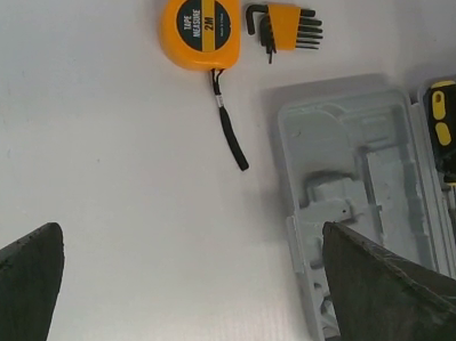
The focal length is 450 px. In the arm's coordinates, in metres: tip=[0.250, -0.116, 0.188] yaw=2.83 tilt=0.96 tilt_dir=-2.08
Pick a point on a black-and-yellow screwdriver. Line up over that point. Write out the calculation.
Black-and-yellow screwdriver: at (448, 114)
Spot straight below the gripper: (130, 217)
Offset right in the picture ~ 0.248 m
Offset up in the picture ~ 0.078 m
Picture right, in the arm's axes = (cos(yaw), sin(yaw)) = (cos(2.83), sin(2.83)) = (-0.952, 0.307)
Picture up, in the arm's axes = (-sin(yaw), cos(yaw)) = (-0.307, -0.952)
Move = offset right * picture right + offset up * picture up = 0.248 * (-0.952, 0.307) + 0.078 * (-0.307, -0.952) = (-0.260, 0.002) m
New position = tip + move = (0.250, -0.116) + (-0.260, 0.002) = (-0.010, -0.114) m
Distance to move = sqrt((-0.260)**2 + 0.002**2) = 0.260 m
Lined up already (within 0.02 m)? 0.260 >= 0.02, so no
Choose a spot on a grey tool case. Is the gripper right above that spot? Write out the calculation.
Grey tool case: at (353, 148)
Spot straight below the gripper: (130, 217)
Offset right in the picture ~ 0.180 m
Offset up in the picture ~ 0.053 m
Picture right, in the arm's axes = (cos(yaw), sin(yaw)) = (cos(2.83), sin(2.83)) = (-0.952, 0.307)
Picture up, in the arm's axes = (-sin(yaw), cos(yaw)) = (-0.307, -0.952)
Move = offset right * picture right + offset up * picture up = 0.180 * (-0.952, 0.307) + 0.053 * (-0.307, -0.952) = (-0.188, 0.005) m
New position = tip + move = (0.250, -0.116) + (-0.188, 0.005) = (0.062, -0.111) m
Distance to move = sqrt((-0.188)**2 + 0.005**2) = 0.188 m
Lined up (within 0.02 m)? 0.188 >= 0.02, so no
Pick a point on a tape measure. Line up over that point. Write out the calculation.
Tape measure: at (201, 15)
Spot straight below the gripper: (130, 217)
Offset right in the picture ~ 0.049 m
Offset up in the picture ~ 0.145 m
Picture right, in the arm's axes = (cos(yaw), sin(yaw)) = (cos(2.83), sin(2.83)) = (-0.952, 0.307)
Picture up, in the arm's axes = (-sin(yaw), cos(yaw)) = (-0.307, -0.952)
Move = offset right * picture right + offset up * picture up = 0.049 * (-0.952, 0.307) + 0.145 * (-0.307, -0.952) = (-0.091, -0.123) m
New position = tip + move = (0.250, -0.116) + (-0.091, -0.123) = (0.159, -0.239) m
Distance to move = sqrt((-0.091)**2 + (-0.123)**2) = 0.153 m
Lined up already (within 0.02 m)? 0.153 >= 0.02, so no
